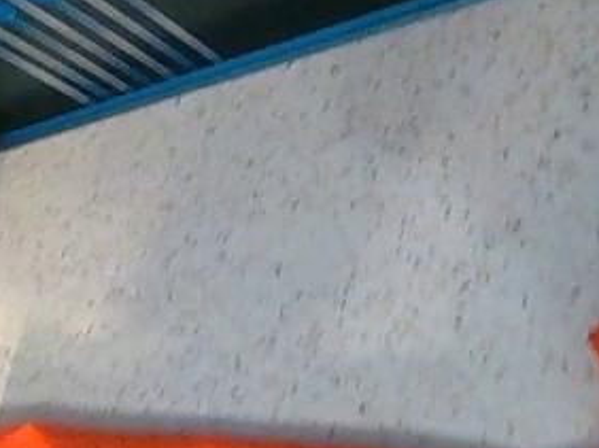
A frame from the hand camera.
[request] I'd like the distance from the camera to point x=215, y=175. [inches] Roughly is fine. Digits only.
[reply] 17
[request] I'd like the distance from the camera to point x=9, y=281. [inches] Roughly is fine. Digits only.
[reply] 20
[request] I'd like the distance from the camera to point x=502, y=192. [inches] Roughly is fine. Digits only.
[reply] 13
[request] I'd like the distance from the camera to point x=73, y=183. [inches] Roughly is fine. Digits only.
[reply] 20
[request] I'd like the distance from the camera to point x=457, y=202. [inches] Roughly is fine. Digits only.
[reply] 13
[request] I'd like the distance from the camera to point x=124, y=410. [inches] Roughly is fine. Digits only.
[reply] 16
